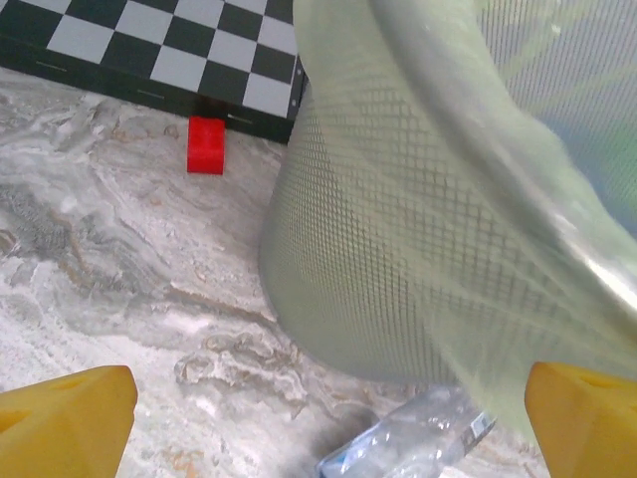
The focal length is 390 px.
To tow the small red block @ <206, 131> further from the centre of the photo, which side of it should the rope be tied to, left or right?
Answer: Left.
If the photo were rotated 180 degrees, which side would the small red block @ <206, 131> end up on, right or left?
Answer: Right.
